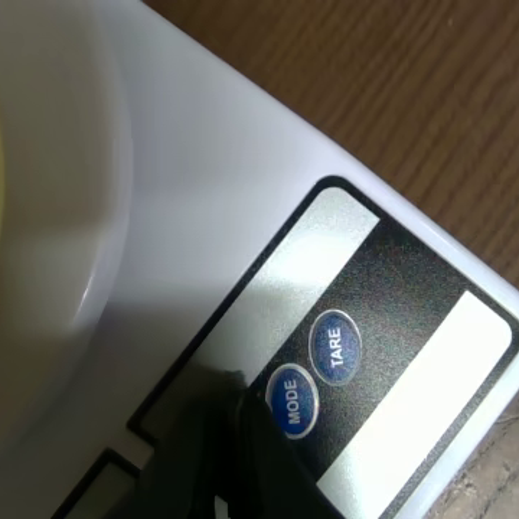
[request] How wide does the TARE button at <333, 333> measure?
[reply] 11 millimeters
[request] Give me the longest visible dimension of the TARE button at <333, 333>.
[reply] 15 millimeters
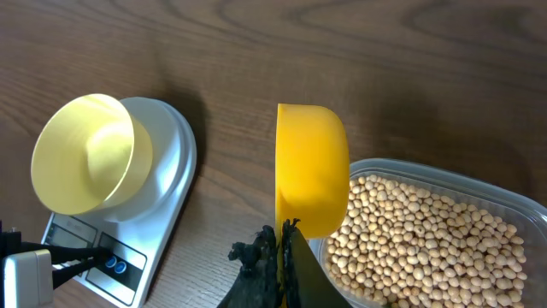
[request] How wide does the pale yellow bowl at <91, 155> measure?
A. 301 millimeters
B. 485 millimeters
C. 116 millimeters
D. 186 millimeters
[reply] C. 116 millimeters
